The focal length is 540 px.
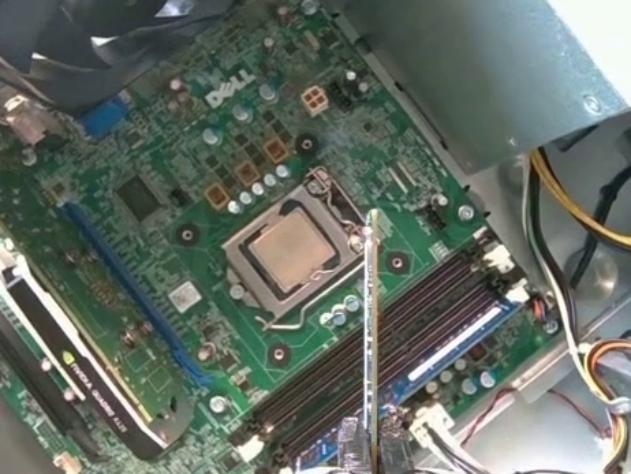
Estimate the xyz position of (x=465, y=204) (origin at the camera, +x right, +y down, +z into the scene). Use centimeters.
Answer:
(7.6, -1.7, 27.4)

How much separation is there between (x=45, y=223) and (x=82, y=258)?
0.070 feet

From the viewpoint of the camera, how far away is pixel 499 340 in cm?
27.3

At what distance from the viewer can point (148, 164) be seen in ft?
0.90

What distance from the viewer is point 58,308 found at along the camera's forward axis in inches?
7.96

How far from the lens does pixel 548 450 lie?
0.29 metres

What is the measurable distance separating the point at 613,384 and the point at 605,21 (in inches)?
7.06

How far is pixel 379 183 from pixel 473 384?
110 mm

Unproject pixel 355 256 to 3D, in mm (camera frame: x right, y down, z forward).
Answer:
(20, 9, 269)

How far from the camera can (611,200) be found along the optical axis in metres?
0.28

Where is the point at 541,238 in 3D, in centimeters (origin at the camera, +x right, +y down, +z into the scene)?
(11.4, 0.1, 26.9)

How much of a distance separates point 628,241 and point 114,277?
0.23 metres

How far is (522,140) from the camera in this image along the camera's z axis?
0.655 feet

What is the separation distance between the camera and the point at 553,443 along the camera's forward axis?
28.8cm

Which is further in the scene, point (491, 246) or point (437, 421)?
point (491, 246)

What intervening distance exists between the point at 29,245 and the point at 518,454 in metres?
0.26

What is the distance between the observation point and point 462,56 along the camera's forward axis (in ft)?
0.65

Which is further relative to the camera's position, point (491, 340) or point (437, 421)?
point (491, 340)

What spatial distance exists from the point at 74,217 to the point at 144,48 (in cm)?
9.1

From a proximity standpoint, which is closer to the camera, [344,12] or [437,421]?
[437,421]

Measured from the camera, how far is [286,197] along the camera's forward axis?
268mm
